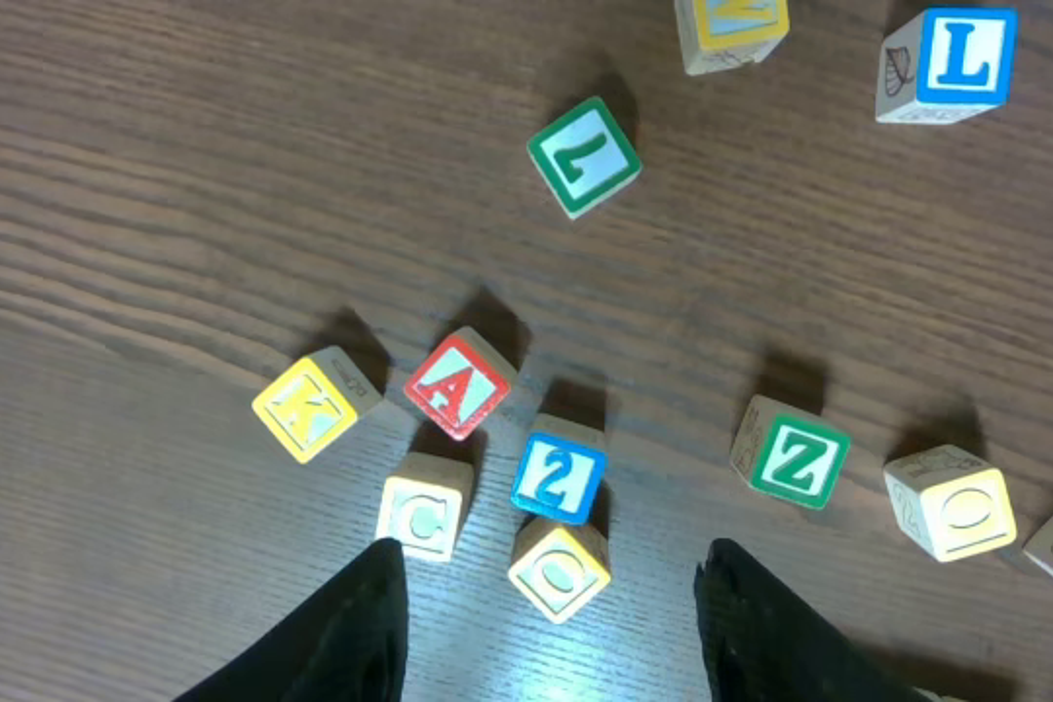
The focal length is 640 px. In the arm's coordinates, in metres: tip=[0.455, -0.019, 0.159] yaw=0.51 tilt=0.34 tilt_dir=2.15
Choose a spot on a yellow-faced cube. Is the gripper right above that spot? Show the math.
Yellow-faced cube: at (428, 490)
Going straight down, the gripper lands at: (553, 390)
Offset right in the image ≈ -0.045 m
Offset up in the image ≈ -0.034 m
Image right, in the arm's axes = (cos(yaw), sin(yaw)) = (cos(0.51), sin(0.51)) = (0.873, 0.488)
Image up, in the arm's axes = (-sin(yaw), cos(yaw)) = (-0.488, 0.873)
Move = offset right × image right + offset up × image up = -0.045 × (0.873, 0.488) + (-0.034) × (-0.488, 0.873) = (-0.023, -0.052) m
Target = tip + move = (0.455, -0.019) + (-0.023, -0.052) = (0.432, -0.071) m
Distance to move = √((-0.023)² + (-0.052)²) = 0.057 m
Lined up (within 0.02 m)? 0.057 ≥ 0.02, so no
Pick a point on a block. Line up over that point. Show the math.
Block: at (946, 57)
Going straight down, the gripper lands at: (553, 390)
Offset right in the image ≈ 0.129 m
Offset up in the image ≈ 0.119 m
Image right, in the arm's axes = (cos(yaw), sin(yaw)) = (cos(0.51), sin(0.51)) = (0.873, 0.488)
Image up, in the arm's axes = (-sin(yaw), cos(yaw)) = (-0.488, 0.873)
Move = offset right × image right + offset up × image up = 0.129 × (0.873, 0.488) + 0.119 × (-0.488, 0.873) = (0.055, 0.167) m
Target = tip + move = (0.455, -0.019) + (0.055, 0.167) = (0.510, 0.148) m
Distance to move = √(0.055² + 0.167²) = 0.176 m
Lined up before the move (within 0.02 m)? 0.176 ≥ 0.02, so no
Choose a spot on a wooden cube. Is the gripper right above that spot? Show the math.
Wooden cube: at (946, 488)
Going straight down, the gripper lands at: (553, 390)
Offset right in the image ≈ 0.143 m
Offset up in the image ≈ -0.029 m
Image right, in the arm's axes = (cos(yaw), sin(yaw)) = (cos(0.51), sin(0.51)) = (0.873, 0.488)
Image up, in the arm's axes = (-sin(yaw), cos(yaw)) = (-0.488, 0.873)
Move = offset right × image right + offset up × image up = 0.143 × (0.873, 0.488) + (-0.029) × (-0.488, 0.873) = (0.139, 0.044) m
Target = tip + move = (0.455, -0.019) + (0.139, 0.044) = (0.594, 0.025) m
Distance to move = √(0.139² + 0.044²) = 0.146 m
Lined up (within 0.02 m)? 0.146 ≥ 0.02, so no
